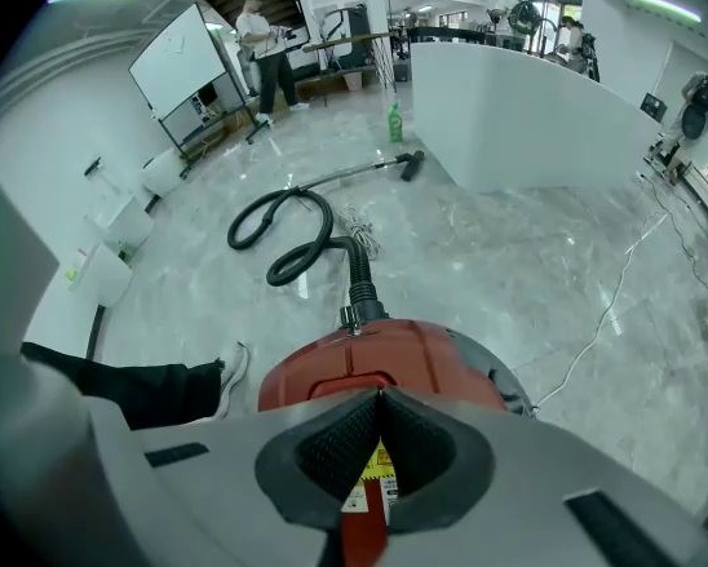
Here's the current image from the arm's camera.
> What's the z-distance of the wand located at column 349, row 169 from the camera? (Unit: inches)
35.4
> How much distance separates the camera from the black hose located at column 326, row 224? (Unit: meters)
0.696
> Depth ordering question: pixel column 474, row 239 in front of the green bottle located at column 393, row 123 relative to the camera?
Yes
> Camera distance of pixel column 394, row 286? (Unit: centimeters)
61.2
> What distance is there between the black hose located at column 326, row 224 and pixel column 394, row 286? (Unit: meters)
0.332
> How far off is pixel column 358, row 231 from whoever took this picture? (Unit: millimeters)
716
